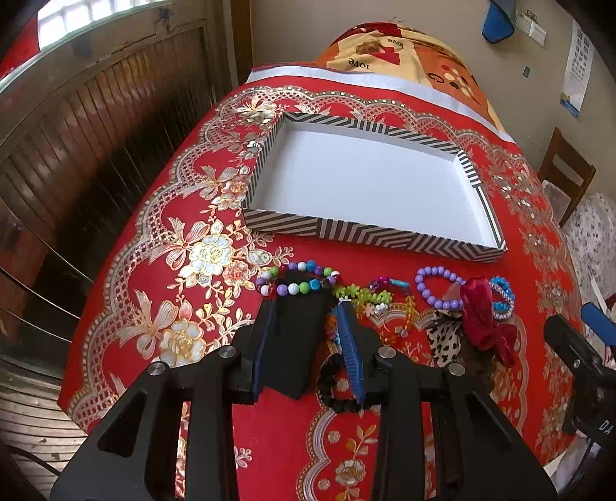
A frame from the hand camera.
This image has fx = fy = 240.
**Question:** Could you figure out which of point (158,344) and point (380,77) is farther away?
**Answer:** point (380,77)

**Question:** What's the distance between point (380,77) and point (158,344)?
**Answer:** 61.7 centimeters

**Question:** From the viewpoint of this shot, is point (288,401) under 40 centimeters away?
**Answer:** yes

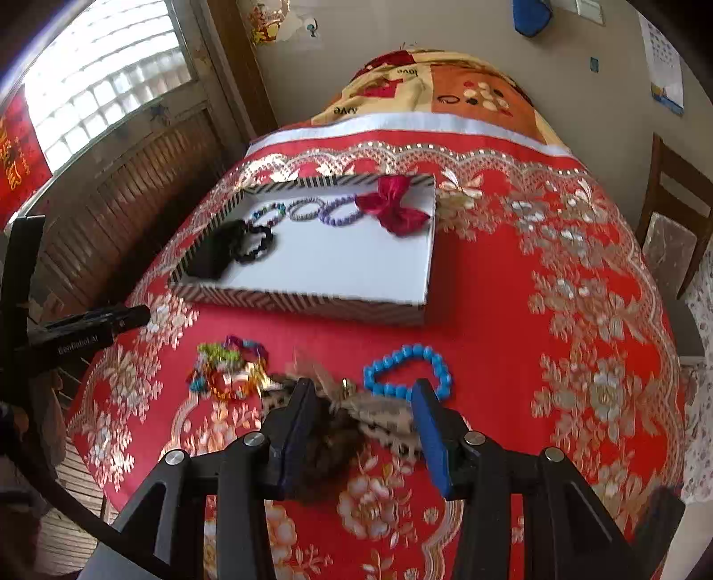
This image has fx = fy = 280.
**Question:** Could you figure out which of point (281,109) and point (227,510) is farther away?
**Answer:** point (281,109)

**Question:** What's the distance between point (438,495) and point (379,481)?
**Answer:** 4.6 centimeters

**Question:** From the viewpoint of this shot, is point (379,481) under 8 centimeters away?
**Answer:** no

